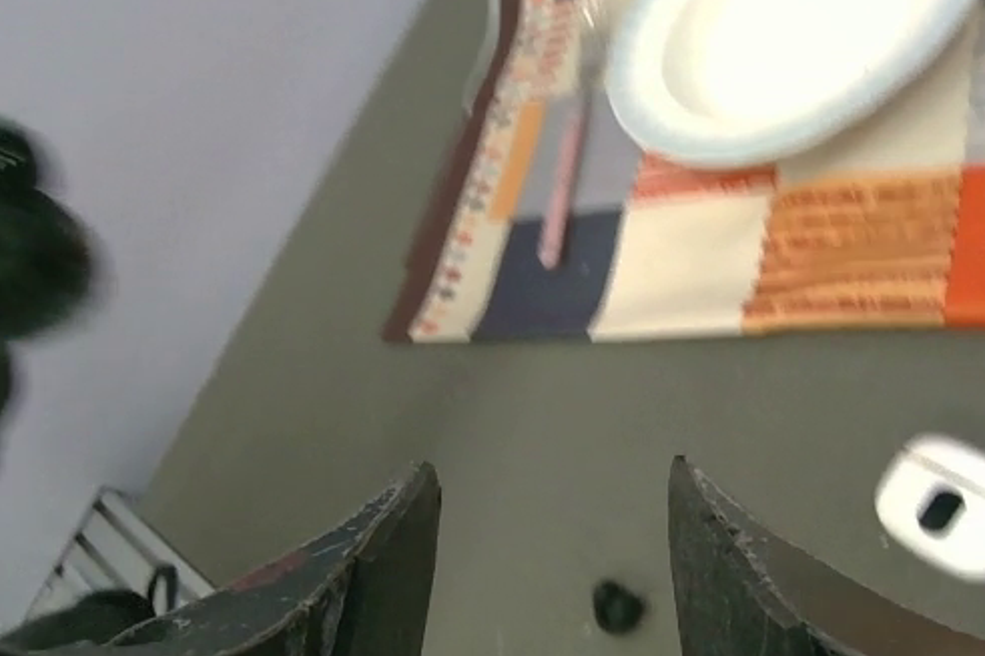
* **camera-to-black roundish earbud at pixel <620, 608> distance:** 14.0 in.
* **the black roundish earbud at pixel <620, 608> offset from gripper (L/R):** Right: 1.0 in.
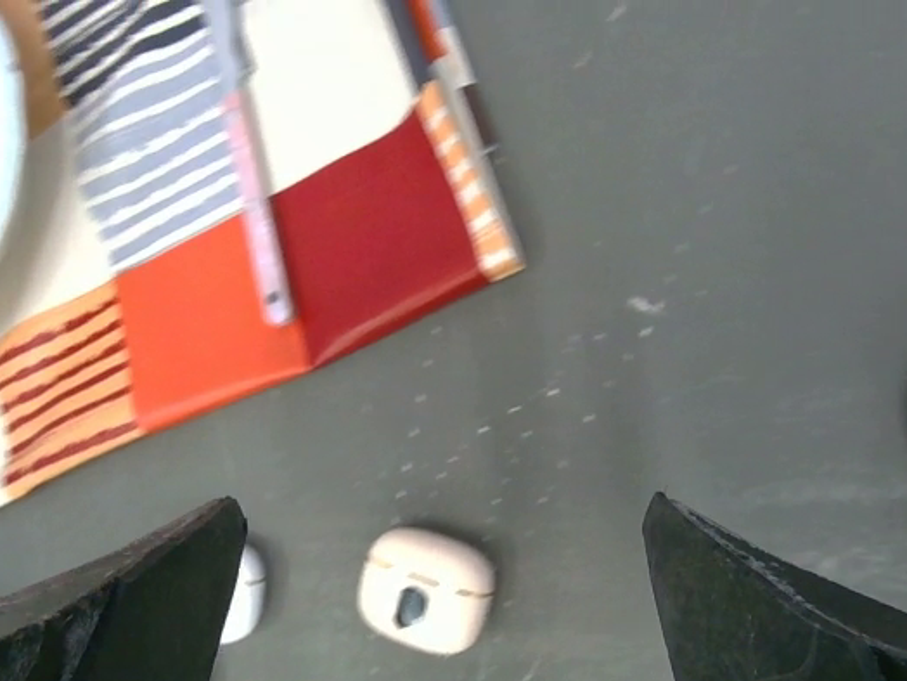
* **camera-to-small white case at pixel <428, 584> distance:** 10.4 in.
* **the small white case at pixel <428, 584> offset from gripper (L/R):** Left: 0.3 in.
